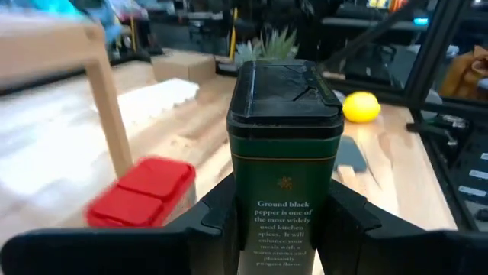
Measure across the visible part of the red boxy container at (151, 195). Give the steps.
True span ≈ 5.8 cm
Edge pixels: (104, 192), (195, 192)
Span in the image = 195 - 104 = 91 px
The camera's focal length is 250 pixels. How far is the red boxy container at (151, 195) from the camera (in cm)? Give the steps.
Depth = focal length × true span / span in the image = 250 × 5.8 / 91 = 15.9 cm
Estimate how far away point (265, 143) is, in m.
0.07
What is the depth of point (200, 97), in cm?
50.9
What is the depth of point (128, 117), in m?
0.40
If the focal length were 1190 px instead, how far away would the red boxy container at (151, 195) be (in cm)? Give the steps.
Depth = focal length × true span / span in the image = 1190 × 5.8 / 91 = 75.8 cm
